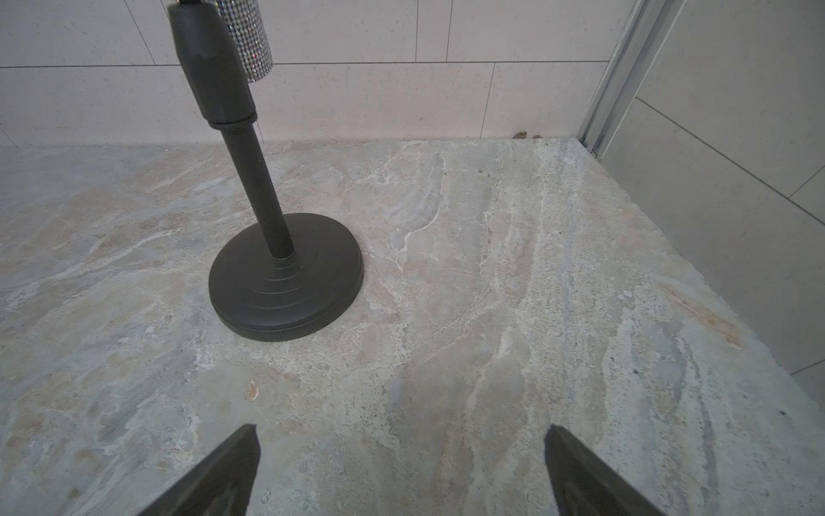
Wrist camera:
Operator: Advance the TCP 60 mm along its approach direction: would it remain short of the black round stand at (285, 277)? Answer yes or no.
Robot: yes
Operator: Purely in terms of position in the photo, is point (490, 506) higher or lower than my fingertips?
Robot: lower
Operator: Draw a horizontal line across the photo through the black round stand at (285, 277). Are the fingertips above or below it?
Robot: below
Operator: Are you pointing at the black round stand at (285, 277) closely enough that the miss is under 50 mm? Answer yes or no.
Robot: no
